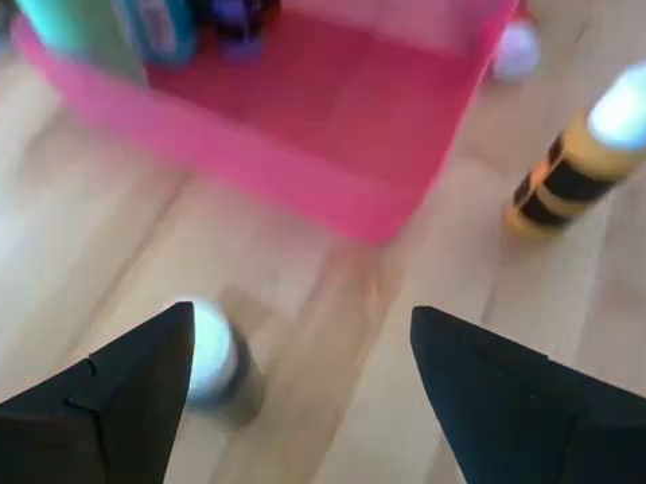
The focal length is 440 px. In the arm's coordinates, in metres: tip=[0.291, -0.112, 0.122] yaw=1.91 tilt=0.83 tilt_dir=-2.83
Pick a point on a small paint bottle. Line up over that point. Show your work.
Small paint bottle: pixel (600, 149)
Going straight down, the gripper lands at: (279, 396)
Offset right in the picture: about 0.129 m
Offset up in the picture: about 0.084 m
Picture right, in the arm's axes = (cos(yaw), sin(yaw)) = (cos(1.91), sin(1.91)) = (-0.333, 0.943)
Picture up, in the arm's axes = (-sin(yaw), cos(yaw)) = (-0.943, -0.333)
Move = offset right * picture right + offset up * picture up = 0.129 * (-0.333, 0.943) + 0.084 * (-0.943, -0.333) = (-0.122, 0.094) m
Target = tip + move = (0.291, -0.112) + (-0.122, 0.094) = (0.169, -0.018) m
Distance to move = sqrt((-0.122)^2 + 0.094^2) = 0.154 m
Lined up already (within 0.02 m)? 0.154 >= 0.02, so no
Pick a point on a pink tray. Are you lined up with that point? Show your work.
Pink tray: pixel (319, 123)
Going straight down, the gripper lands at: (279, 396)
Offset right in the picture: about 0.029 m
Offset up in the picture: about 0.172 m
Picture right, in the arm's axes = (cos(yaw), sin(yaw)) = (cos(1.91), sin(1.91)) = (-0.333, 0.943)
Picture up, in the arm's axes = (-sin(yaw), cos(yaw)) = (-0.943, -0.333)
Move = offset right * picture right + offset up * picture up = 0.029 * (-0.333, 0.943) + 0.172 * (-0.943, -0.333) = (-0.172, -0.030) m
Target = tip + move = (0.291, -0.112) + (-0.172, -0.030) = (0.119, -0.142) m
Distance to move = sqrt((-0.172)^2 + (-0.030)^2) = 0.175 m
Lined up (within 0.02 m)? 0.175 >= 0.02, so no
